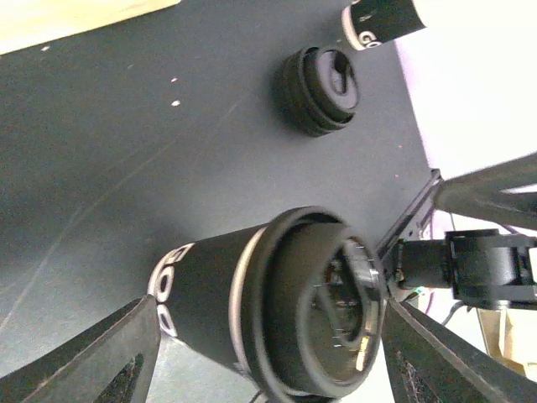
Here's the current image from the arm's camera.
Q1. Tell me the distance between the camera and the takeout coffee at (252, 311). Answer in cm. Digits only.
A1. 11.9

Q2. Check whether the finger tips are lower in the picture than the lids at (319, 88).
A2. yes

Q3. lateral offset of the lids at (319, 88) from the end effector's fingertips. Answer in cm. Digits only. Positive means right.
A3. 4.2

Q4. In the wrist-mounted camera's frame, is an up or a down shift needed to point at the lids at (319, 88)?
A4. up

